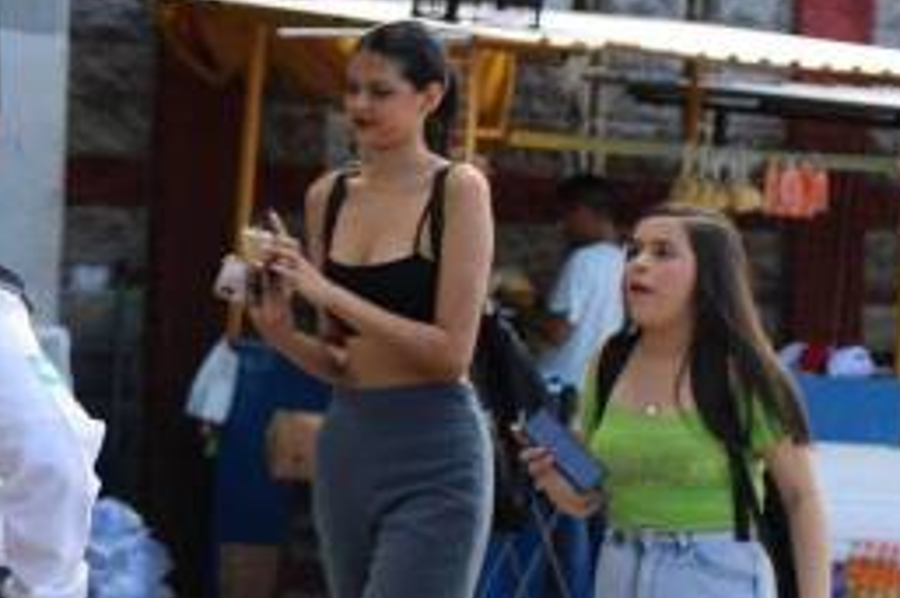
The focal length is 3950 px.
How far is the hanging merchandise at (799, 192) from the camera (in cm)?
1682.8
